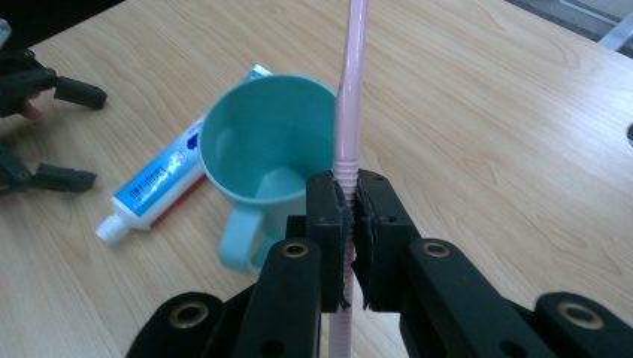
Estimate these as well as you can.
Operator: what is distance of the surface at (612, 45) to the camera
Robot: It's roughly 109.7 centimeters from the lens.
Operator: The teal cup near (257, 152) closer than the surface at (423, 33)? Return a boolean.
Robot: true
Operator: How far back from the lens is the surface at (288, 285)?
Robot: It's roughly 6.0 centimeters from the lens.
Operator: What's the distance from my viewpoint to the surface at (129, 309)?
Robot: It's about 23.6 centimeters away.
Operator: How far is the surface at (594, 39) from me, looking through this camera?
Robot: Somewhere near 115.6 centimeters.
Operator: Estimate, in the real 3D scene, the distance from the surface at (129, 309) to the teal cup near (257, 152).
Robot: My estimate is 14.8 centimeters.
